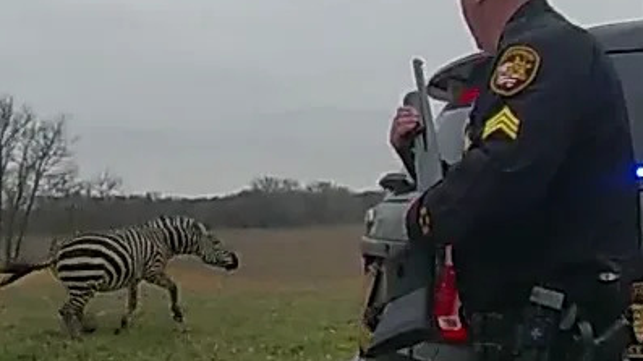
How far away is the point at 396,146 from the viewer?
12.4 ft

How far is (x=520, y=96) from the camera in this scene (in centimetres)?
295

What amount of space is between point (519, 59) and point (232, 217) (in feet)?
74.9

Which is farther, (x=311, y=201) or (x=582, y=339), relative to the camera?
(x=311, y=201)

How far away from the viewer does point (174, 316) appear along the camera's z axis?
13806 mm

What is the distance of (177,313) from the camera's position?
43.7 feet

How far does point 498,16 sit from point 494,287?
25.0 inches

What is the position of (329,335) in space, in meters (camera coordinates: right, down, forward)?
(0.07, 1.42, 12.08)

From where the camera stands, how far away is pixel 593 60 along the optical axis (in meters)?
3.05

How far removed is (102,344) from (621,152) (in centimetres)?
872

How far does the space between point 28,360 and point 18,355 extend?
22 cm

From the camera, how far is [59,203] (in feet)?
159

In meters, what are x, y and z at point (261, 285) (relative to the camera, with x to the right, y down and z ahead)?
(-1.07, 1.88, 23.58)

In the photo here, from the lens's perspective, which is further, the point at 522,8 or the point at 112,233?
the point at 112,233

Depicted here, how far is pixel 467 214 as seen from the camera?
293 centimetres

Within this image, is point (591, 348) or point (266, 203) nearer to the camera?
point (591, 348)

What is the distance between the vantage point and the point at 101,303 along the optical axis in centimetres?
1666

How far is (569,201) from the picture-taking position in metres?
3.04

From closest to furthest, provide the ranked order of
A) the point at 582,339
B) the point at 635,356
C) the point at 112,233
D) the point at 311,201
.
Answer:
the point at 582,339
the point at 635,356
the point at 112,233
the point at 311,201

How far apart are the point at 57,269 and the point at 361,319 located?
29.2 feet

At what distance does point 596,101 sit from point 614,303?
0.47 metres

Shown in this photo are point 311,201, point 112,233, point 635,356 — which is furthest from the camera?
point 311,201

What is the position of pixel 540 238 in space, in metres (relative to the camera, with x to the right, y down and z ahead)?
(0.49, 0.13, 3.04)
